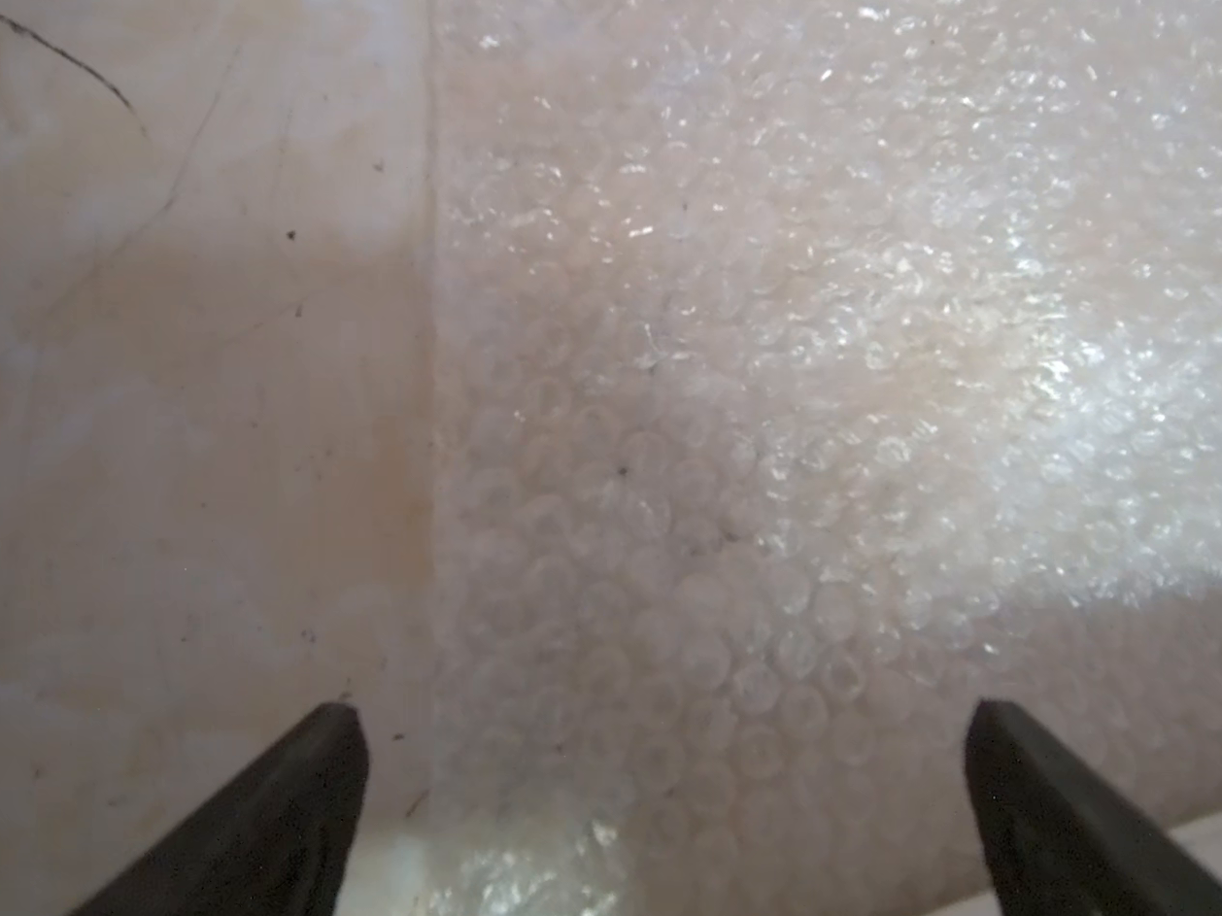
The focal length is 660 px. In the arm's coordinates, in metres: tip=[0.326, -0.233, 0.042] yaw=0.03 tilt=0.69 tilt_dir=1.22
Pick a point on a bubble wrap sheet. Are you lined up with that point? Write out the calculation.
Bubble wrap sheet: at (830, 194)
Going straight down, the gripper lands at: (617, 685)
Error right in the picture ≈ 0.045 m
Error up in the picture ≈ 0.092 m
Picture right, in the arm's axes = (cos(yaw), sin(yaw)) = (cos(0.03), sin(0.03)) = (1.000, 0.030)
Picture up, in the arm's axes = (-sin(yaw), cos(yaw)) = (-0.030, 1.000)
Move = error right * picture right + error up * picture up = 0.045 * (1.000, 0.030) + 0.092 * (-0.030, 1.000) = (0.042, 0.093) m
Goal = tip + move = (0.326, -0.233) + (0.042, 0.093) = (0.368, -0.140) m
Length of the move = sqrt(0.042^2 + 0.093^2) = 0.102 m
Lined up (within 0.02 m)? 0.102 >= 0.02, so no
